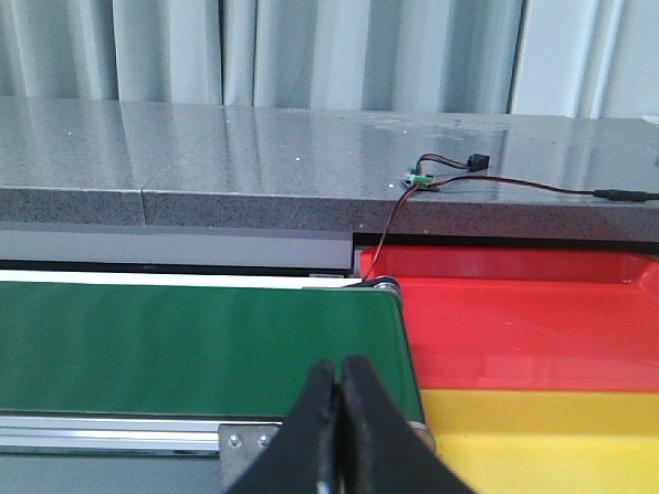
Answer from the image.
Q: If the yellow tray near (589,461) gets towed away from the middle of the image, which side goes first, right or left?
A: right
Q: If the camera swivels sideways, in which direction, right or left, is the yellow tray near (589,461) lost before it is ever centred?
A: left
